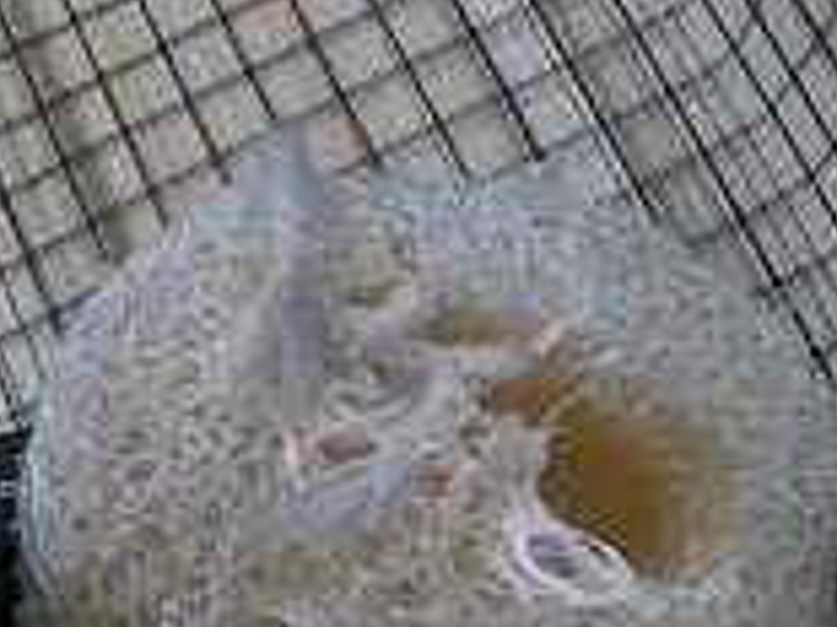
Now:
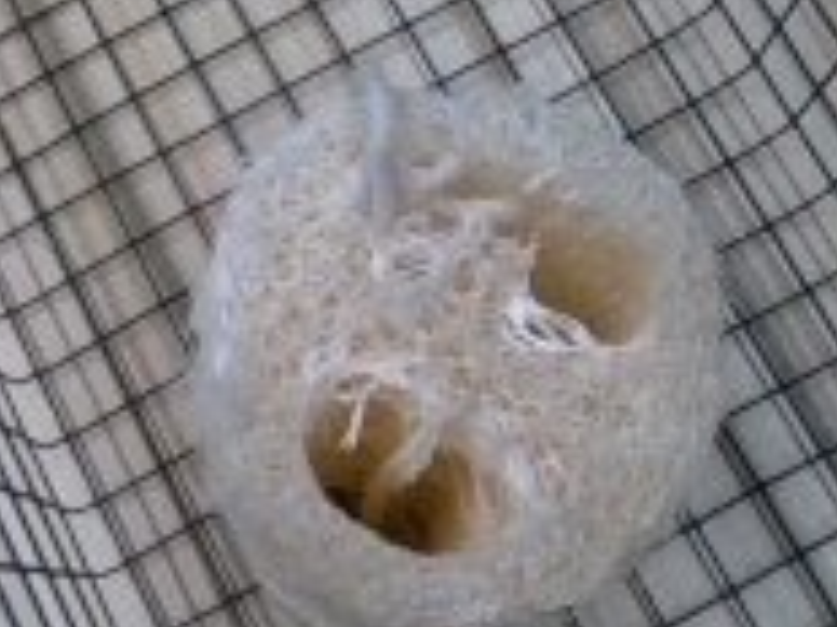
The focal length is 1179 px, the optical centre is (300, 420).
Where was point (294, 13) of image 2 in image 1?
[293, 49]
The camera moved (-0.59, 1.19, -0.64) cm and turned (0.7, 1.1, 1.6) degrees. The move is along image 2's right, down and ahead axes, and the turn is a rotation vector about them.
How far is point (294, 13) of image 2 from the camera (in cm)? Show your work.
Match in image 1: (293, 49)
Lens distortion: small
Corrected for the turn = (293, 49) rotated by (-0.7, -1.1, -1.6) degrees = (260, 65)
Shift in y = 65 - 13 = 52 px
Pixels from centre = 65 - 420 = -355 px
Depth = (focal length * move down - pixels from centre * move ahead) / shift = (1179 * 1.19 - (-355) * (-0.64)) / 52 = (1403.01 - 227.2) / 52 = 1175.81 / 52 = 22.6 cm
